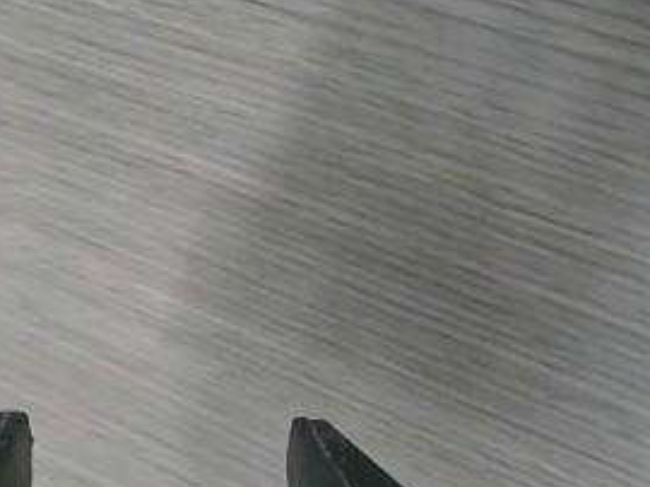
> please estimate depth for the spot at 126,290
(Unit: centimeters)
20.2 centimeters
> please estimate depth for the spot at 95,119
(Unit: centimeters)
19.8 centimeters
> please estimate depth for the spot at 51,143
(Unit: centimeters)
20.1 centimeters
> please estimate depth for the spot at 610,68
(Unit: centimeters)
17.3 centimeters
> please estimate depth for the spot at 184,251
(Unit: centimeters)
19.7 centimeters
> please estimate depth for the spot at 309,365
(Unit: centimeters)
19.4 centimeters
